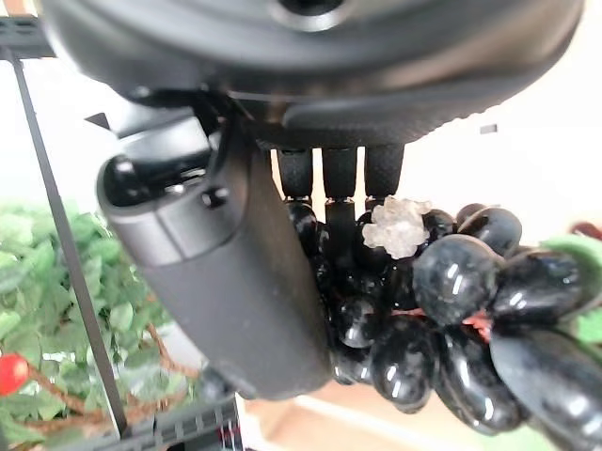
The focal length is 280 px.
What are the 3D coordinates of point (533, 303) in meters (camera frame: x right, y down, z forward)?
(0.059, 0.018, 0.071)

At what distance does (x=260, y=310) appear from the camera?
6.9cm

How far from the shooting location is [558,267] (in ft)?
0.23

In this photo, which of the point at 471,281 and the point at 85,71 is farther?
the point at 471,281

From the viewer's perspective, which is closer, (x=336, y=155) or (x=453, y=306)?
(x=453, y=306)

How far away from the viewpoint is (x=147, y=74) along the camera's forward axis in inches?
1.84

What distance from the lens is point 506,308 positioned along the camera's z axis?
7.5cm

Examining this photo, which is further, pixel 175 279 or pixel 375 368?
pixel 375 368

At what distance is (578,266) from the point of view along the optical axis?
6.9 centimetres

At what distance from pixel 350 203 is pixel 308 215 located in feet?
0.07

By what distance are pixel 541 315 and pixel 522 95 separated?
19.6 centimetres

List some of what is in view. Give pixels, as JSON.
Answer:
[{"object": "black grapes", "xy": [442, 320]}]

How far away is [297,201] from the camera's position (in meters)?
0.13

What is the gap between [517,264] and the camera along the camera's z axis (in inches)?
3.02

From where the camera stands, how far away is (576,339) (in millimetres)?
65

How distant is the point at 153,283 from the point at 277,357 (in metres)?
0.04

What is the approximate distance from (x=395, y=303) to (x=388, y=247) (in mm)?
19

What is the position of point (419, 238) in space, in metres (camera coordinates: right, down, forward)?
(0.041, 0.002, 0.094)
